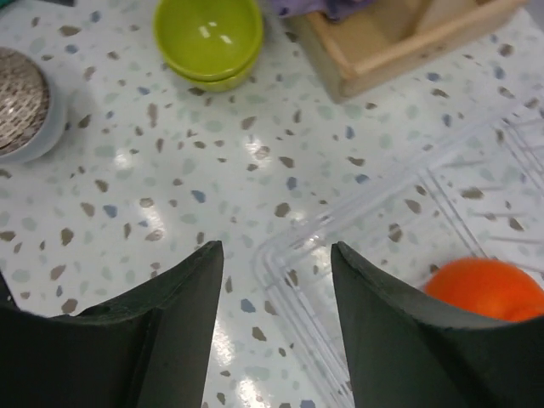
Q1. Need the left-right offset of the orange-red bowl at 486,289 wrt the fingertips.
Options: left 7 inches | right 7 inches
A1. right 7 inches

Q2. What advance is still needed to bring the fingertips level with the orange-red bowl at 486,289?
Options: 2 inches | 6 inches | 3 inches | 1 inch
A2. 2 inches

